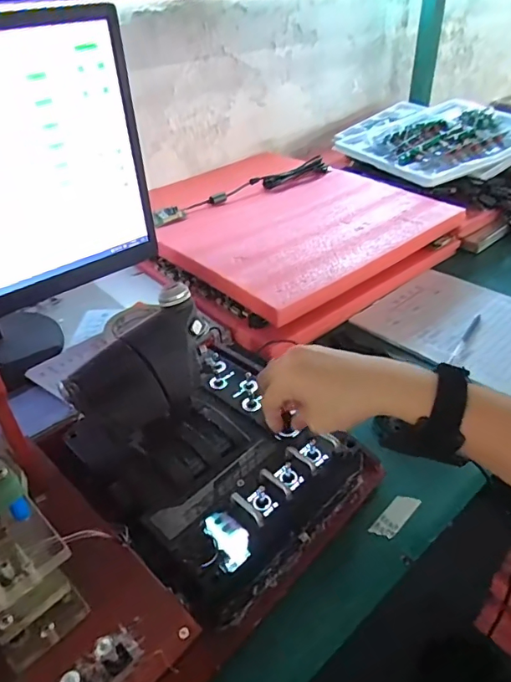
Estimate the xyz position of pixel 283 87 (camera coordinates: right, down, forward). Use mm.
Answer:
(60, -538, 1018)

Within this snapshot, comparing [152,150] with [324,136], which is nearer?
[152,150]

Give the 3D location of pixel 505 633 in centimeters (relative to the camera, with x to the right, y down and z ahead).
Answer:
(29.5, 34.5, 57.4)

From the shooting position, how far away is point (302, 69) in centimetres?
102.1

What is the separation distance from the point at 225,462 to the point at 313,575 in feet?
0.40

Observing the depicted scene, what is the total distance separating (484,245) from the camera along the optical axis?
2.707 ft

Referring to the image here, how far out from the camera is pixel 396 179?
2.900 ft

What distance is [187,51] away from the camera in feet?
2.77

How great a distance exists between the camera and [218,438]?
0.44 meters

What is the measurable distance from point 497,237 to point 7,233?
2.514 feet

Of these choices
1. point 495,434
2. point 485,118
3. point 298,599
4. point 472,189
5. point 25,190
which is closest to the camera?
point 495,434

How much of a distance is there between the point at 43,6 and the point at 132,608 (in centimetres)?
56.7

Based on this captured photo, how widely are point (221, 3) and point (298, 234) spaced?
462 mm

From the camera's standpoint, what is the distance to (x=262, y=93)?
99.3cm

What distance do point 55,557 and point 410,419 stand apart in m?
0.27

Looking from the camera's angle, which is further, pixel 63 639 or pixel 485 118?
pixel 485 118

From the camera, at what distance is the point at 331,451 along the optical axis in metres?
0.42

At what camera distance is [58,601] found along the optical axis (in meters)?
0.32

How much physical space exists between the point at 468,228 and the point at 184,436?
0.60m

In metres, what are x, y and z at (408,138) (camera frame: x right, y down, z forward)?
(0.298, -0.394, 0.934)

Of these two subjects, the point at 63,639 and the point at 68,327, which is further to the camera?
the point at 68,327

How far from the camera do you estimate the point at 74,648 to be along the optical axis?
1.000 feet

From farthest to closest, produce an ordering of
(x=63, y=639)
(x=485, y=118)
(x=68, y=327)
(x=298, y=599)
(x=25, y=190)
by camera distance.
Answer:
(x=485, y=118) > (x=68, y=327) > (x=25, y=190) > (x=298, y=599) > (x=63, y=639)
